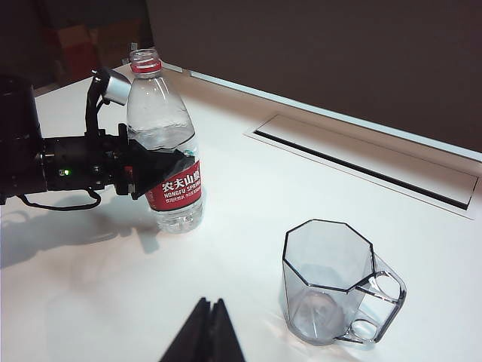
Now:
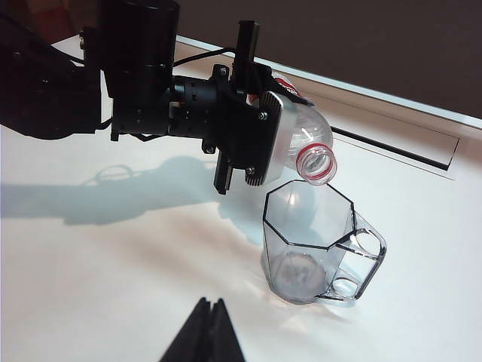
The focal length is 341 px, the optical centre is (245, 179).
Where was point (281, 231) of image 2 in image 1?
[300, 271]
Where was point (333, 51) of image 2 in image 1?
[346, 89]
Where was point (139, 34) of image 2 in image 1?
moved
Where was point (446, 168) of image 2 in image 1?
[465, 207]
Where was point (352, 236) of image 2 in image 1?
[371, 279]
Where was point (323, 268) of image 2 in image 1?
[342, 309]
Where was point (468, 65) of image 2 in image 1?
[480, 105]
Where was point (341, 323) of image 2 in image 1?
out of view
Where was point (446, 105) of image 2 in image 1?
[459, 142]
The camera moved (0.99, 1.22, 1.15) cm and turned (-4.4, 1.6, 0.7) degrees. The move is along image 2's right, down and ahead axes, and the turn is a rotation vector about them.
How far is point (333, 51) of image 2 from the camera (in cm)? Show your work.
In image 1: (346, 89)
Lens distortion: small
Without the rotation = (346, 89) rotated by (4.4, -1.6, -0.7) degrees = (337, 60)
Parallax in y = 60 − 51 = 9 px, too small to triangulate
Depth ≈ 61.8 cm
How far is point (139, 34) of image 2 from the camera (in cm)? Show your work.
In image 1: it moved, so can't triangulate
Depth ≈ 26.1 cm
